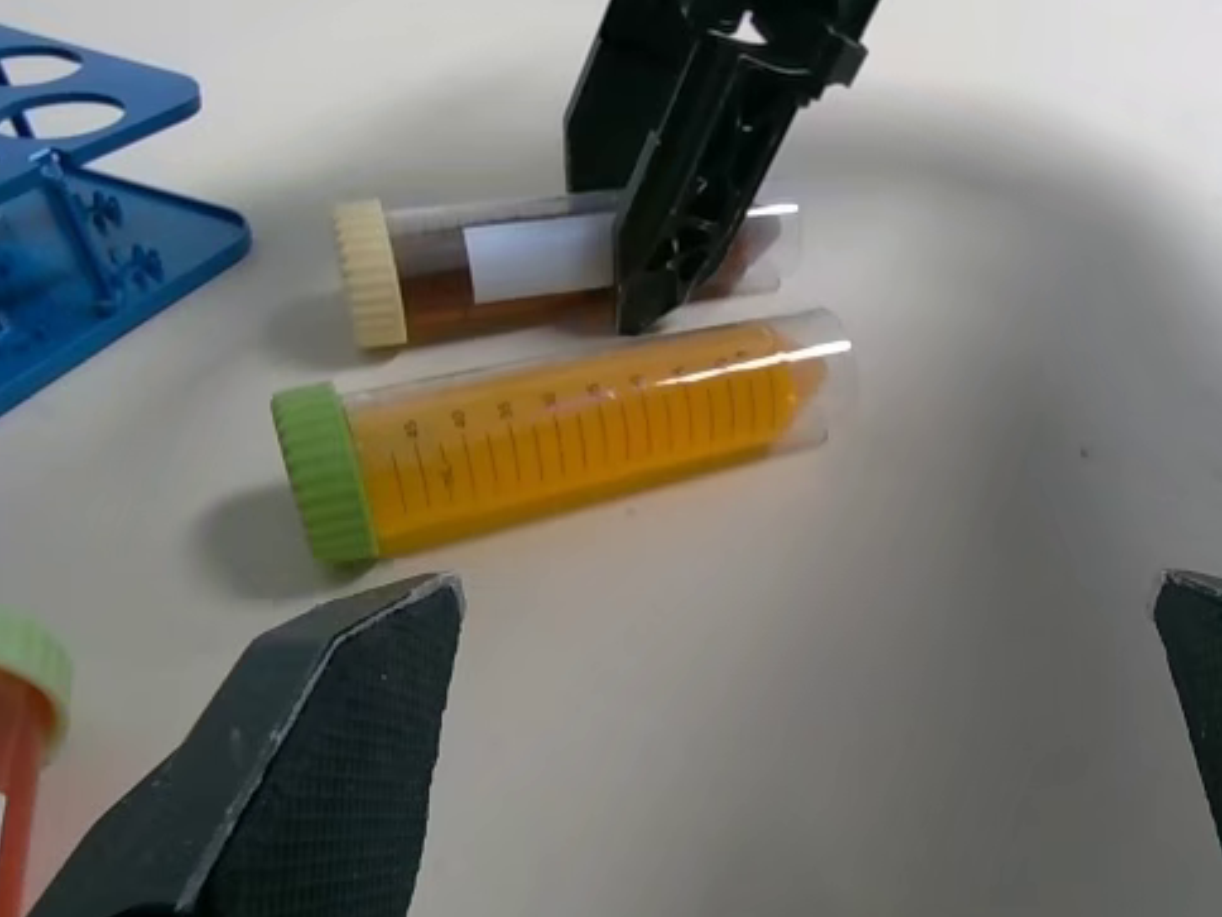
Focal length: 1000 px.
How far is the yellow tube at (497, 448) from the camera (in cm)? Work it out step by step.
True span ≈ 11.1 cm
Opposite edges: (291, 479), (830, 399)
Span in pixels = √((830 - 291)² + (479 - 399)²) = 545 px
Distance from the camera = focal length × true span / span in pixels = 1000 × 11.1 / 545 = 20.4 cm
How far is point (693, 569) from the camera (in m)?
0.198
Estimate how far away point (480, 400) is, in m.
0.192
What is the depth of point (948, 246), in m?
0.296
